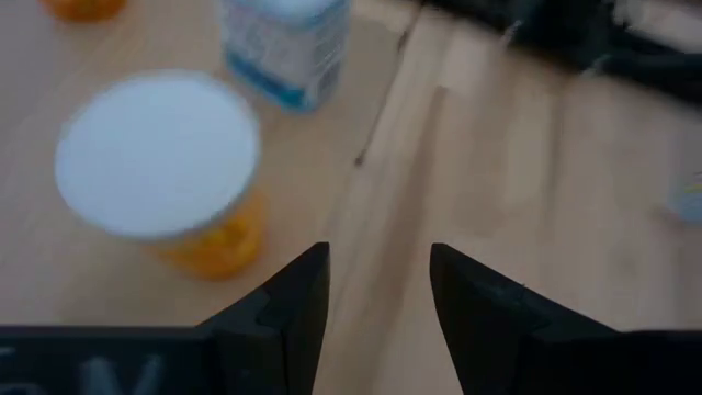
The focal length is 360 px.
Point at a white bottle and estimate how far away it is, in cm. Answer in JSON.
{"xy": [283, 34], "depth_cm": 12.5}
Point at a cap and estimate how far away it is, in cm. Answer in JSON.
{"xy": [157, 148], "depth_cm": 8.1}
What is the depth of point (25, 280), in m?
0.125
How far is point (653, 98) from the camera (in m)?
0.422
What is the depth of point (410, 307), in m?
0.288
